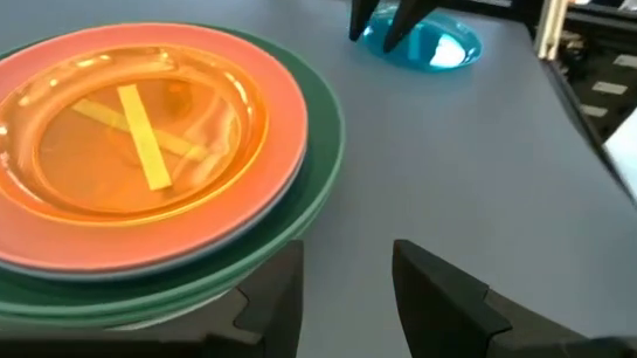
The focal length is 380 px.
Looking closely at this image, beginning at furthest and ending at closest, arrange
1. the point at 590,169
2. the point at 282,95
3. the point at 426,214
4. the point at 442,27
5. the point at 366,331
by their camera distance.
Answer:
the point at 442,27, the point at 590,169, the point at 426,214, the point at 282,95, the point at 366,331

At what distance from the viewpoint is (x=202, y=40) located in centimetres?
26.8

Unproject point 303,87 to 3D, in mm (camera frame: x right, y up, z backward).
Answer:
(-11, 62, -260)

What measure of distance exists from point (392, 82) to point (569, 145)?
0.579ft

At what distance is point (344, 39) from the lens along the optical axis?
1.453ft

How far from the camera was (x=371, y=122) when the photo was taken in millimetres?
339

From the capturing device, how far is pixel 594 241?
0.274 meters

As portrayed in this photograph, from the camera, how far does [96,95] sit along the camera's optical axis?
0.238 meters

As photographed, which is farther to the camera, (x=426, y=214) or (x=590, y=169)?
(x=590, y=169)

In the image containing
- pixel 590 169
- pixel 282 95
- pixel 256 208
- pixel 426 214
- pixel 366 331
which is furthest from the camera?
pixel 590 169

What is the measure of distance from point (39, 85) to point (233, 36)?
0.126 metres

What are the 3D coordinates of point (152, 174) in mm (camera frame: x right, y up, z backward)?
(-90, 2, -202)

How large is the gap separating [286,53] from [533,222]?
0.222 m

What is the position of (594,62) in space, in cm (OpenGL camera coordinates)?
(41.0, 17.3, -56.9)

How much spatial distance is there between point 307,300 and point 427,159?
0.529ft

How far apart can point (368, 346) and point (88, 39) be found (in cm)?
26.4

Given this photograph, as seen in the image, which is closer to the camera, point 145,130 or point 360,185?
point 145,130

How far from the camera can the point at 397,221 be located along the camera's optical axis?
26.2 cm

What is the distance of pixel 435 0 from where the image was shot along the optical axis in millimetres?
361

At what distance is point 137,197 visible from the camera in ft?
0.633

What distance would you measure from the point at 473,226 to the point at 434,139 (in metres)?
0.094

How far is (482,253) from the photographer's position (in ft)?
0.829

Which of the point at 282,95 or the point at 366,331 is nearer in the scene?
the point at 366,331
